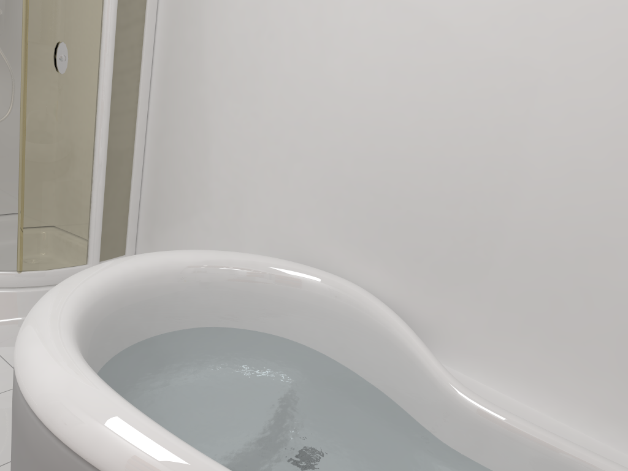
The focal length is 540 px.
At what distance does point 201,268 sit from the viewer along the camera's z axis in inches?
64.5

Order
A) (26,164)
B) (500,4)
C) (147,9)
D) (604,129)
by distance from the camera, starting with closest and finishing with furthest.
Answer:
(604,129) < (500,4) < (26,164) < (147,9)

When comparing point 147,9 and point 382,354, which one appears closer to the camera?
point 382,354

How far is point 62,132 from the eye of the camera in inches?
79.2

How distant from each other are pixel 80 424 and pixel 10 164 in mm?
2275

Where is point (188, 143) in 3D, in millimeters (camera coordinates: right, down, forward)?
(-501, -369, 2173)

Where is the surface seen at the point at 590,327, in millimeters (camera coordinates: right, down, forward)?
(693, 232, 1365)

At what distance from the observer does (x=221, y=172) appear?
208cm

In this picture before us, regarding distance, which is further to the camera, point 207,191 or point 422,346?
point 207,191

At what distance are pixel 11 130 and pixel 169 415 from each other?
2091mm

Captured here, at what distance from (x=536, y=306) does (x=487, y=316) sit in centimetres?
14

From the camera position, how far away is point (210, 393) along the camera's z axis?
4.48 ft

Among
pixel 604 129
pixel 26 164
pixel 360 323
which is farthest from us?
pixel 26 164

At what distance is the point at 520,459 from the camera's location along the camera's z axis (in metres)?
1.25

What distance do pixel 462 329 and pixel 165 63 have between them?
1.54 m

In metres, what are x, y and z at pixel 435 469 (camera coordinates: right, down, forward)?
(0.28, 0.54, 1.26)

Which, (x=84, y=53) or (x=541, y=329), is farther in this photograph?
(x=84, y=53)

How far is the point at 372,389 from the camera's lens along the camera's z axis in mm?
1537

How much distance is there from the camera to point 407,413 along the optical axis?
145 centimetres

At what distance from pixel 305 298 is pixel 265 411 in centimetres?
43

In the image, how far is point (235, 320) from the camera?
5.62 ft

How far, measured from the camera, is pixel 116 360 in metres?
1.42

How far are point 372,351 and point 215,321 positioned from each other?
496 mm
